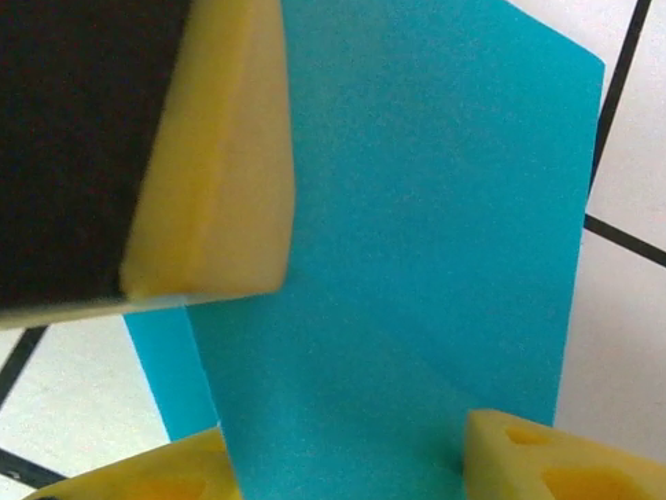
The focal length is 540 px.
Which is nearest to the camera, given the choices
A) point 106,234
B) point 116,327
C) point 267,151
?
point 106,234

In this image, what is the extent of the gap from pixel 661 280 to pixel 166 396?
0.12 m

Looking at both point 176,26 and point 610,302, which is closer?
point 176,26

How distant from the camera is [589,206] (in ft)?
0.44

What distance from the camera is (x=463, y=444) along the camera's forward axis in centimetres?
9.4

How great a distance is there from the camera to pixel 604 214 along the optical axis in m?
0.13

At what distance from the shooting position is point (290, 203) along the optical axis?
0.254 ft

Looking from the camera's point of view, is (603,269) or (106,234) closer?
(106,234)

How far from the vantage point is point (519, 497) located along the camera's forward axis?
0.06m

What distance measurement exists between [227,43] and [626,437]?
126 mm

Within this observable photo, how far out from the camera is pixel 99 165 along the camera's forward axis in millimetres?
33

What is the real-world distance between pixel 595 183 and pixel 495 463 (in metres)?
0.09

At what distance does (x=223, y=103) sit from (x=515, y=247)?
3.79 inches

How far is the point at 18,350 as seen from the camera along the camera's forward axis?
113 millimetres

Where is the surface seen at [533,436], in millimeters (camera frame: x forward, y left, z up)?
(78, -29, -27)

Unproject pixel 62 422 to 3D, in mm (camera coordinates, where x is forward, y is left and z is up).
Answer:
(111, 54, -34)

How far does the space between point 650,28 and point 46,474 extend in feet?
0.61

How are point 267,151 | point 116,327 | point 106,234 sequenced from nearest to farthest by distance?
point 106,234
point 267,151
point 116,327

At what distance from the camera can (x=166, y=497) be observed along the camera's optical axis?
73 mm

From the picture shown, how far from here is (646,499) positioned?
2.43 inches

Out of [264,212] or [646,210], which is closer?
[264,212]

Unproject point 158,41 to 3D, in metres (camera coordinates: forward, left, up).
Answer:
(0.036, 0.012, 0.014)

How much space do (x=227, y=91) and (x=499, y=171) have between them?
0.315ft
